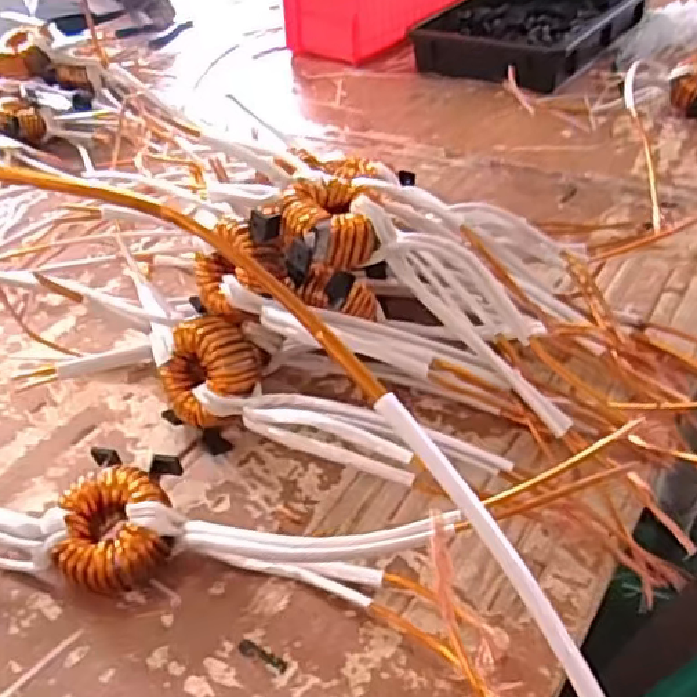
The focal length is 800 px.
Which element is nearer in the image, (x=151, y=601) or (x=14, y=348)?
(x=151, y=601)

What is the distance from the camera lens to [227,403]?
0.558m

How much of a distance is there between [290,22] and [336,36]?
86 mm

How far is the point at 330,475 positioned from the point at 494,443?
0.398 feet

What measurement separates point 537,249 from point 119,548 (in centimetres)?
40.4

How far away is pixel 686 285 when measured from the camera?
28.24 inches

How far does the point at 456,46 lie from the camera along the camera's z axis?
1.121 m

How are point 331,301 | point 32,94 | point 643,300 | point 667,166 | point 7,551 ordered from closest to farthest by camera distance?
point 7,551, point 331,301, point 643,300, point 667,166, point 32,94

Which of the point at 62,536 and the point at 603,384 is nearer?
the point at 62,536

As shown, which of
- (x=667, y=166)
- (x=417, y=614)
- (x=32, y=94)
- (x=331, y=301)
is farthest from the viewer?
(x=32, y=94)

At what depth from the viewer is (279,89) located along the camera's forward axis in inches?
45.58

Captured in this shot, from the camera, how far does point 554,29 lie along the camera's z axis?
1.212 metres

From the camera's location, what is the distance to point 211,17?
56.40 inches

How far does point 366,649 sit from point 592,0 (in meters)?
1.188

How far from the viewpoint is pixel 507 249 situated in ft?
2.227

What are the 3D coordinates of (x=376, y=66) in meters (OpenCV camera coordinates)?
(0.039, -0.409, 1.178)

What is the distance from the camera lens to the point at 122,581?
491 millimetres

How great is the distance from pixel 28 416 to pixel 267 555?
0.861ft

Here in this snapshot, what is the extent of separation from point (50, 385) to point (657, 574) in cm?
48.6

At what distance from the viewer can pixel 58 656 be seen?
47.1 cm

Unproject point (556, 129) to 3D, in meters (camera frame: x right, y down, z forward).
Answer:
(0.251, -0.266, 0.988)

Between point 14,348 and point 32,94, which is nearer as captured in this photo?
point 14,348

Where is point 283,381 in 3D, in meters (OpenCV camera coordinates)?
(-0.053, 0.027, 0.651)
